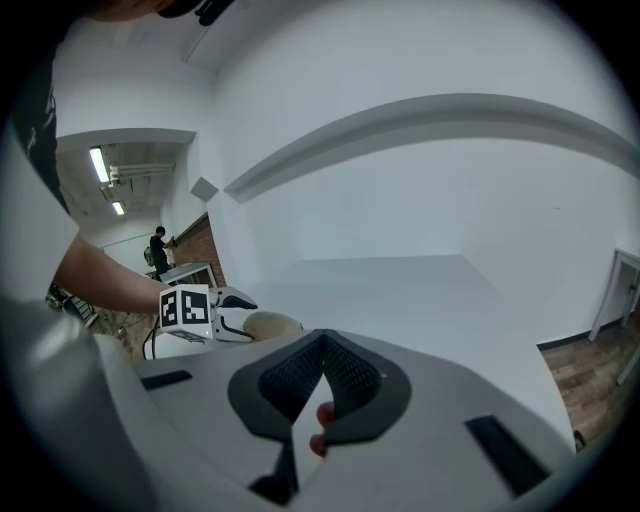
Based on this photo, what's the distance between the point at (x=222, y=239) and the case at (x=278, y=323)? They're about 139.8 cm apart.
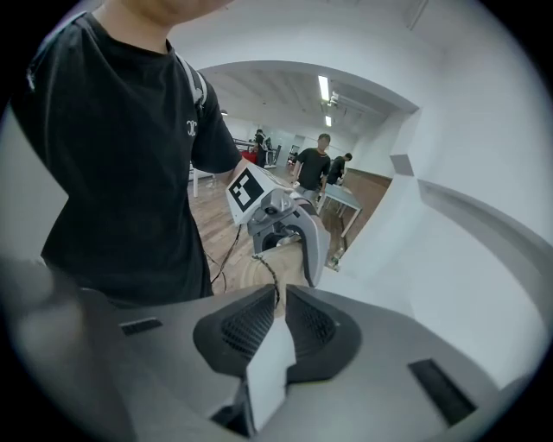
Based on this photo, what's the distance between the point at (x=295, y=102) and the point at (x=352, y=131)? They're about 276.0 cm apart.
